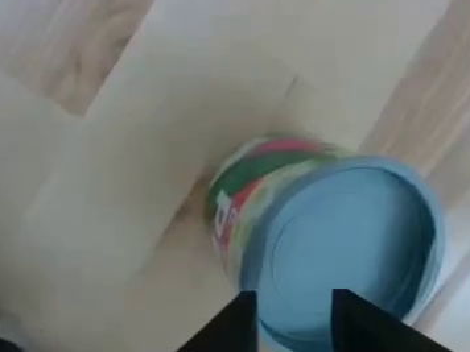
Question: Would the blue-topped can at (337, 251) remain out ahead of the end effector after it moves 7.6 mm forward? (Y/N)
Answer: Y

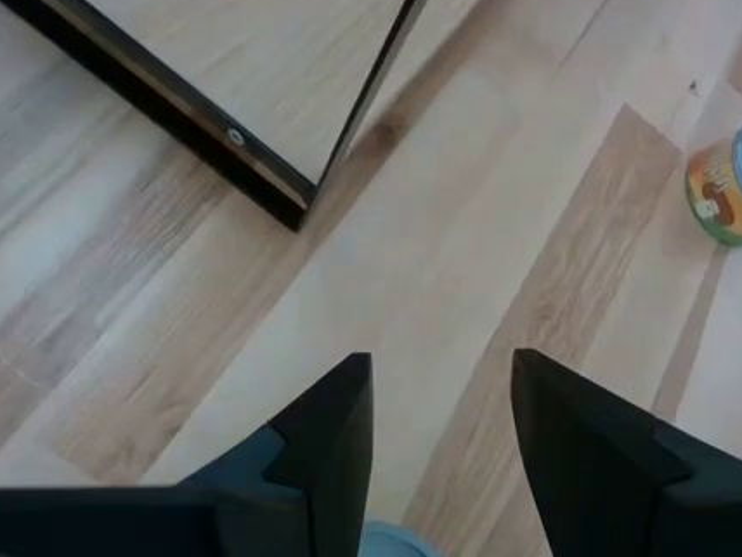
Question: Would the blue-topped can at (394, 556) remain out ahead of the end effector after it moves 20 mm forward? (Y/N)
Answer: Y

